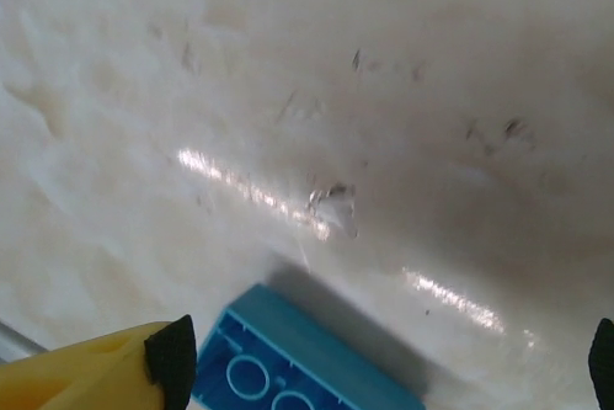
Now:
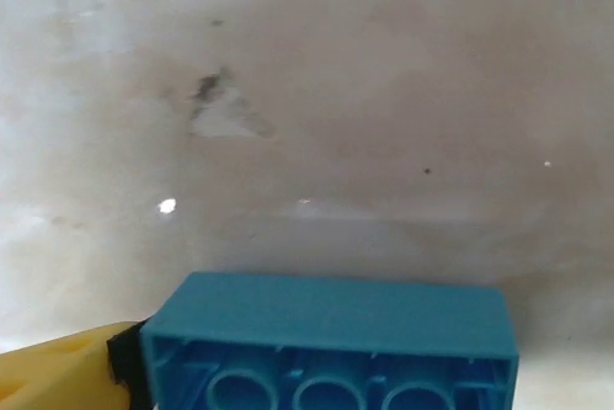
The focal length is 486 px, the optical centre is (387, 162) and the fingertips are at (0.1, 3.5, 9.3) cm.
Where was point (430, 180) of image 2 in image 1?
[425, 319]
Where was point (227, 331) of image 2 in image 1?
[267, 336]
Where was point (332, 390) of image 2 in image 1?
[299, 404]
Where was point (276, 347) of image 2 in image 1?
[289, 362]
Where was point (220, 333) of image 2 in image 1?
[263, 334]
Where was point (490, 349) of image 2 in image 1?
out of view
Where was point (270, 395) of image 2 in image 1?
[265, 385]
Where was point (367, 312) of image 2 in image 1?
[346, 371]
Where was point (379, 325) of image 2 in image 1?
[349, 384]
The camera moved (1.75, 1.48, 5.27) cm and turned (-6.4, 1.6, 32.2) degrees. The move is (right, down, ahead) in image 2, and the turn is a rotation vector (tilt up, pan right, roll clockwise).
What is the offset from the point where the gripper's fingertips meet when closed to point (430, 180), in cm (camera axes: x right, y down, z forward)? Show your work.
In image 1: (425, 319)
Lens distortion: small
Without the rotation = (425, 319) rotated by (6.4, -1.6, -32.2) degrees = (472, 224)
Parallax in y = 224 - 180 = 44 px
Pixels from centre = 224 - 162 = 62 px
Depth = (focal length · move down - pixels from centre · move ahead) / parallax = (486 · 1.48 - 62 · 5.27) / 44 = (719.28 - 326.74) / 44 = 392.54 / 44 = 8.9 cm
Right of the camera = (x - centre x) · depth / focal length = (430 - 387) · 8.9 / 486 = 0.8 cm
Down from the camera = (y - centre y) · depth / focal length = (180 - 162) · 8.9 / 486 = 0.3 cm
From the fingertips = (right, down, depth) - fingertips = (0.8, 0.3, 8.9) - (0.1, 3.5, 9.3) = (0.7, -3.2, -0.4) cm
Between the fingers? no
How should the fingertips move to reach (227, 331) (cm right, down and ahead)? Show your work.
In image 1: (267, 336)
Lens distortion: small
Without the rotation = (267, 336) rotated by (6.4, -1.6, -32.2) degrees = (351, 319)
Parallax in x = 351 - 227 = 124 px
Pixels from centre = 351 - 387 = -36 px
Depth = (focal length · move right - pixels from centre · move ahead) / parallax = (486 · 1.75 - (-36) · 5.27) / 124 = (850.5 - (-189.72)) / 124 = 1040.22 / 124 = 8.4 cm
Right of the camera = (x - centre x) · depth / focal length = (227 - 387) · 8.4 / 486 = -2.8 cm
Down from the camera = (y - centre y) · depth / focal length = (331 - 162) · 8.4 / 486 = 2.9 cm
From the fingertips = (right, down, depth) - fingertips = (-2.8, 2.9, 8.4) - (0.1, 3.5, 9.3) = (-2.9, -0.6, -0.9) cm
Between the fingers? maybe
